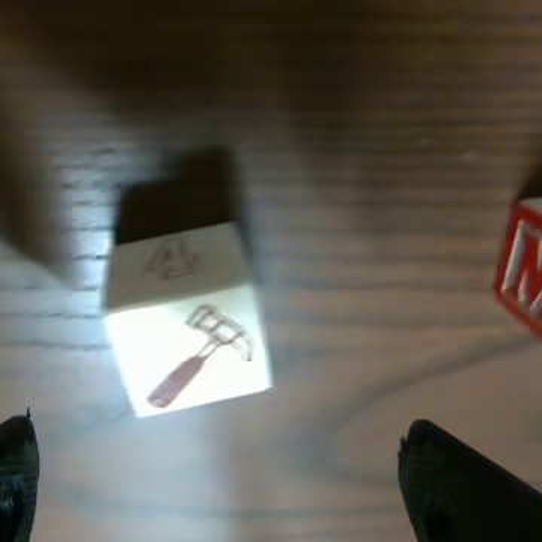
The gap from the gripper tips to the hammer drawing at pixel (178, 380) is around 1.5 centimetres.
